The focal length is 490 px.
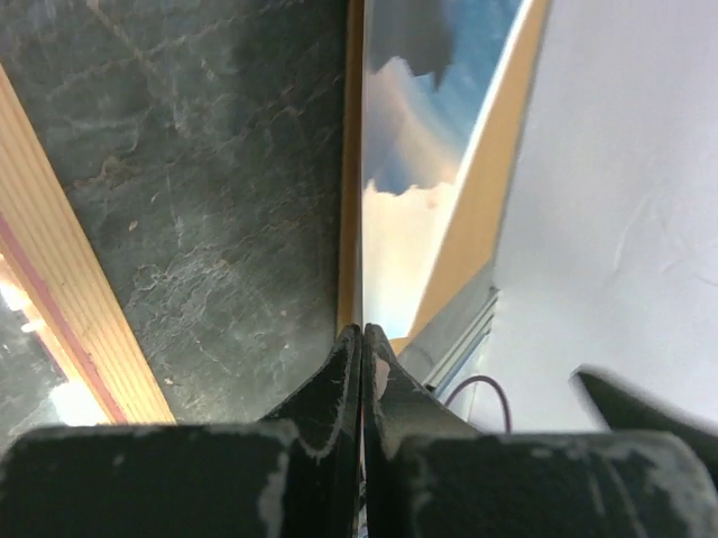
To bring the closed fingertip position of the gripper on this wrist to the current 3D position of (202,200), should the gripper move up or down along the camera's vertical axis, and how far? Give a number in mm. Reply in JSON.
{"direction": "up", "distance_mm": 46}

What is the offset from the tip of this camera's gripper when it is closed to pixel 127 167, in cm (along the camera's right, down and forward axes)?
(-7.6, -5.2, 0.9)

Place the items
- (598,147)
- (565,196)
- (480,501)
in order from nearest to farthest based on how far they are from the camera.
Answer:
(480,501), (598,147), (565,196)

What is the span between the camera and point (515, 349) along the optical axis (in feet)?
2.35

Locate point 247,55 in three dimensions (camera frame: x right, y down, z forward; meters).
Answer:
(-0.042, -0.081, 0.183)

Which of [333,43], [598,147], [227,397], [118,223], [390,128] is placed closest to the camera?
[118,223]

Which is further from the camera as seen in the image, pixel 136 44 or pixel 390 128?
pixel 390 128

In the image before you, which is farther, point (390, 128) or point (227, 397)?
point (390, 128)

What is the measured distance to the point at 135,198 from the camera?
165mm

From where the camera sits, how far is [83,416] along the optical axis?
0.18m

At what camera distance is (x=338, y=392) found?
89 millimetres

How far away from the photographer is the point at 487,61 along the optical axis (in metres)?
0.37

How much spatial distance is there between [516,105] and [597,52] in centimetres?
11.9

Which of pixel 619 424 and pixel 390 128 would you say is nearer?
pixel 619 424

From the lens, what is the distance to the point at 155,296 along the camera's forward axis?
0.610ft

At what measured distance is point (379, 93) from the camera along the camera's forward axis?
0.26 meters

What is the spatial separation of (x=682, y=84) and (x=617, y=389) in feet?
1.33

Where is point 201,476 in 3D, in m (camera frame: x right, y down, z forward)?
(-0.010, 0.014, 0.032)

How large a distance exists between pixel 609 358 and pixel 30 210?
2.217 feet

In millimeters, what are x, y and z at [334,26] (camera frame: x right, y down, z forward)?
(-11, -109, 217)

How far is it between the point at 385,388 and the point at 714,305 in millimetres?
597

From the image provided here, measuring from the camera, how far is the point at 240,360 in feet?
0.80

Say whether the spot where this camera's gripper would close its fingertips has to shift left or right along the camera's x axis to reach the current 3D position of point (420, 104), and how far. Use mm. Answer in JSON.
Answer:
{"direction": "right", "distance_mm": 37}

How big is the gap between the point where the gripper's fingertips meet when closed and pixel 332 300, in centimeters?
15.4

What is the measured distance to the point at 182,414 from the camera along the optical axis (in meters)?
0.22

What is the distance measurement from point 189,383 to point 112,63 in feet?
0.44

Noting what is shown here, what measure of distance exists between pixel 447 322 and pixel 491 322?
0.701 ft
